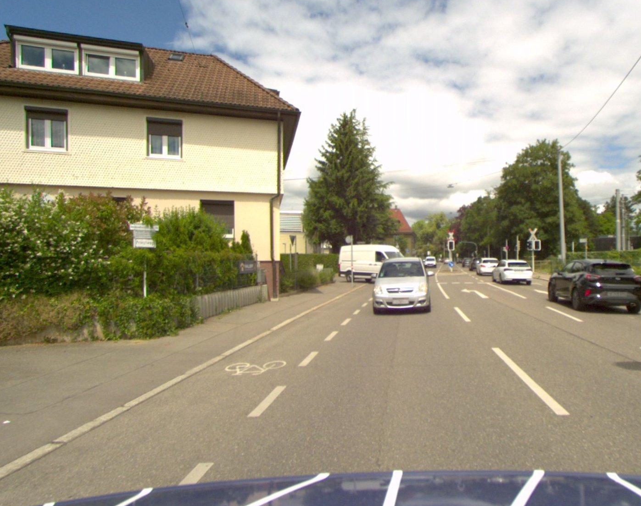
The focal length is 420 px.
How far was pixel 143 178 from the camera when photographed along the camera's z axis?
15.9 metres

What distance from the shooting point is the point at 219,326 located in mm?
10812

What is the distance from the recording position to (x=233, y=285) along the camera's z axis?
42.6 ft

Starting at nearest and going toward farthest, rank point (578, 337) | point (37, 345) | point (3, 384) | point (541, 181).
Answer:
point (3, 384) < point (578, 337) < point (37, 345) < point (541, 181)

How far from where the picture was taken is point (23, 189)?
1558cm

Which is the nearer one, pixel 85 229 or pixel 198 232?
pixel 85 229

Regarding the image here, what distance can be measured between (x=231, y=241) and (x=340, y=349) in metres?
9.31

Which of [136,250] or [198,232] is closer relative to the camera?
[136,250]

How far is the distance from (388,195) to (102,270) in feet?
135

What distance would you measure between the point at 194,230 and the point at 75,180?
16.0ft

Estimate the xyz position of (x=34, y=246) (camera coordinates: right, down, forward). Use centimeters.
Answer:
(-494, -10, 860)

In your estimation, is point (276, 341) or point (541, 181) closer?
point (276, 341)

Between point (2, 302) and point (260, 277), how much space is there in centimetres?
732

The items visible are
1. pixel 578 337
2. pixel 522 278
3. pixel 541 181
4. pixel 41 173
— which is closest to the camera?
pixel 578 337

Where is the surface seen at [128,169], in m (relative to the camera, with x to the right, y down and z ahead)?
(-6.25, -2.80, 15.83)

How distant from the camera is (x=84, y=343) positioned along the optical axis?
342 inches

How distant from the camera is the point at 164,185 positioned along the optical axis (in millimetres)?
15945

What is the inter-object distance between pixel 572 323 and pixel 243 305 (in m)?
9.35

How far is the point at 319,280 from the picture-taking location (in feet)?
74.1

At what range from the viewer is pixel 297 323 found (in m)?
11.6

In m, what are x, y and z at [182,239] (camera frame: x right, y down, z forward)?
(-3.20, -0.31, 11.09)

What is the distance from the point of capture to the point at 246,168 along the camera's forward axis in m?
16.3

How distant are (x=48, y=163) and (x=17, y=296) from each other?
8684 mm
